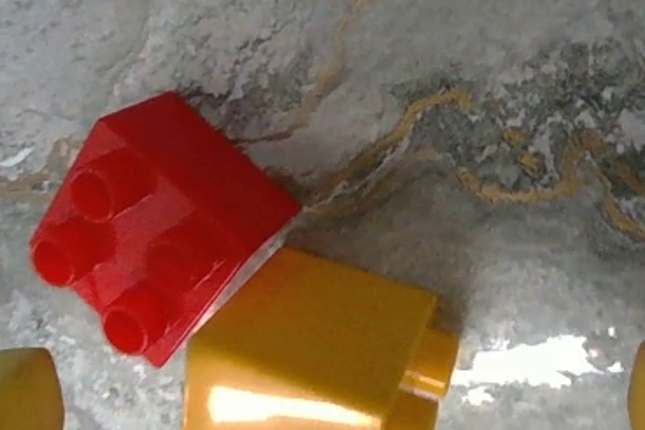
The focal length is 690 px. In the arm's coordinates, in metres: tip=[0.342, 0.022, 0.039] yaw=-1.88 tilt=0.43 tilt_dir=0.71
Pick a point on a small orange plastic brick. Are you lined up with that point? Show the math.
Small orange plastic brick: pixel (319, 372)
Going straight down, the gripper lands at: (346, 377)
Offset right in the picture: about -0.003 m
Offset up in the picture: about 0.001 m
Picture right, in the arm's axes = (cos(yaw), sin(yaw)) = (cos(-1.88), sin(-1.88)) = (-0.304, -0.953)
Picture up, in the arm's axes = (-sin(yaw), cos(yaw)) = (0.953, -0.304)
Move = offset right * picture right + offset up * picture up = -0.003 * (-0.304, -0.953) + 0.001 * (0.953, -0.304) = (0.002, 0.003) m
Target = tip + move = (0.342, 0.022) + (0.002, 0.003) = (0.344, 0.025) m
Length of the move = sqrt(0.002^2 + 0.003^2) = 0.004 m
Lined up (within 0.02 m)? 0.004 < 0.02, so yes
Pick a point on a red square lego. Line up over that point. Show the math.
Red square lego: pixel (158, 213)
Going straight down, the gripper lands at: (346, 377)
Offset right in the picture: about -0.032 m
Offset up in the picture: about 0.018 m
Picture right, in the arm's axes = (cos(yaw), sin(yaw)) = (cos(-1.88), sin(-1.88)) = (-0.304, -0.953)
Picture up, in the arm's axes = (-sin(yaw), cos(yaw)) = (0.953, -0.304)
Move = offset right * picture right + offset up * picture up = -0.032 * (-0.304, -0.953) + 0.018 * (0.953, -0.304) = (0.027, 0.025) m
Target = tip + move = (0.342, 0.022) + (0.027, 0.025) = (0.369, 0.047) m
Length of the move = sqrt(0.027^2 + 0.025^2) = 0.037 m
Lined up before moving (within 0.02 m)? 0.037 >= 0.02, so no
